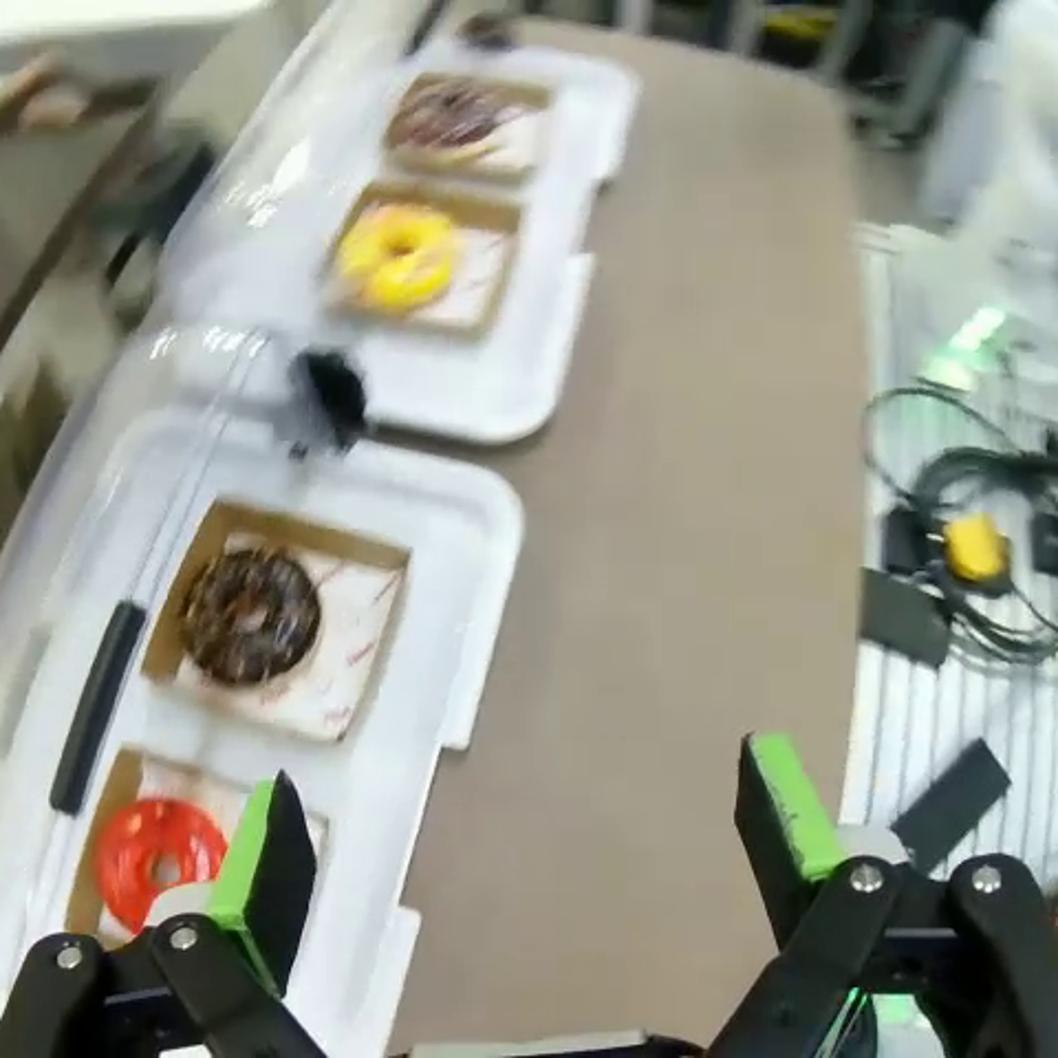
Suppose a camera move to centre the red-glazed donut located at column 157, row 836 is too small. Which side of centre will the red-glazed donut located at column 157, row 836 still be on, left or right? left
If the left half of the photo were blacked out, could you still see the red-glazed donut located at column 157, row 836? no
